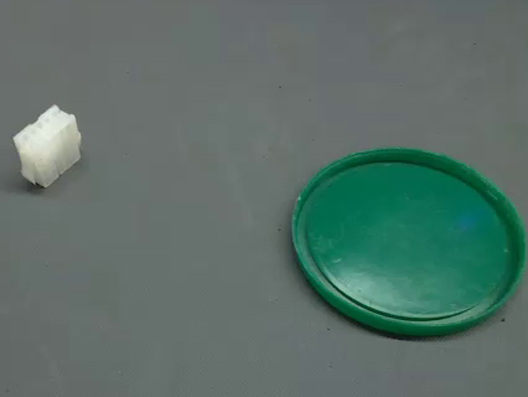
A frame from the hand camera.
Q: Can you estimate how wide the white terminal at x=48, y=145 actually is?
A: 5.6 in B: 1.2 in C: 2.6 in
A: B
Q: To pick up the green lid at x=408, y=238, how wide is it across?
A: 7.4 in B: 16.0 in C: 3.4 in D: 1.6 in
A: C
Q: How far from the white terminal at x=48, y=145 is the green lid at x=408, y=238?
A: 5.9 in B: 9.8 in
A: A
